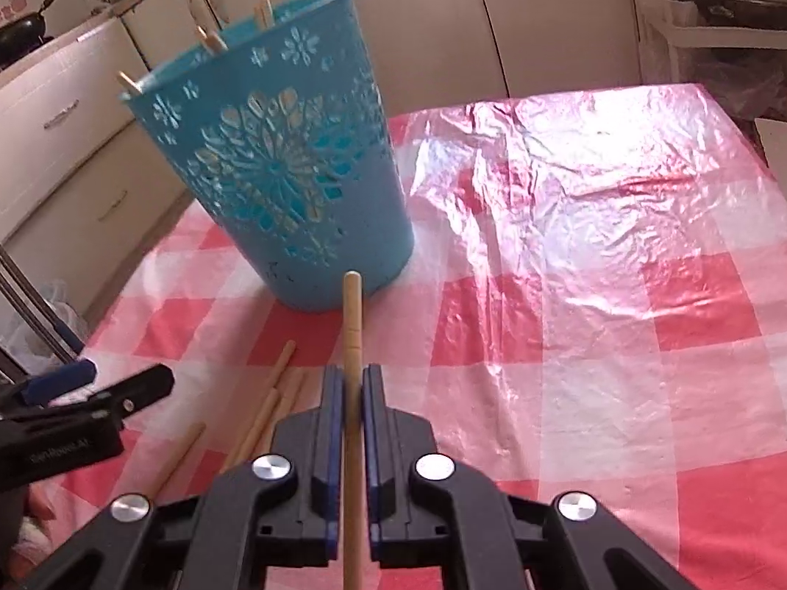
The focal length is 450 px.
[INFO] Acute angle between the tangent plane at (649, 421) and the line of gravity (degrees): 90
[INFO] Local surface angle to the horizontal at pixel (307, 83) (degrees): 83
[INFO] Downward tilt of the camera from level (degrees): 42
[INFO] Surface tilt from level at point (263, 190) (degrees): 83
